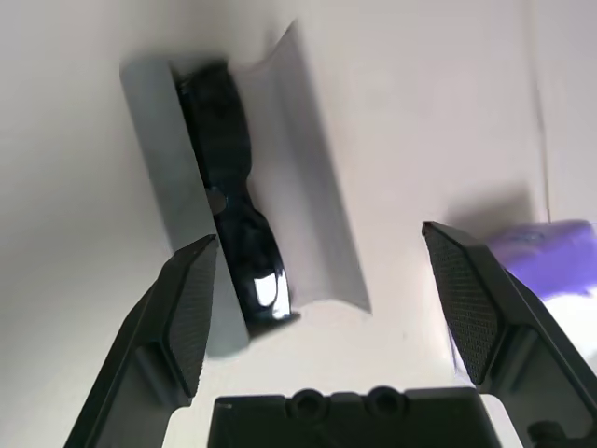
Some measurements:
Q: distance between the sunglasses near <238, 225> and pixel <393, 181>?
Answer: 4.9 in
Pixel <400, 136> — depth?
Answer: 10.0 in
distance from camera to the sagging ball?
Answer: I can't spot any sagging ball.
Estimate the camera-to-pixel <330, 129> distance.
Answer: 8.9 in
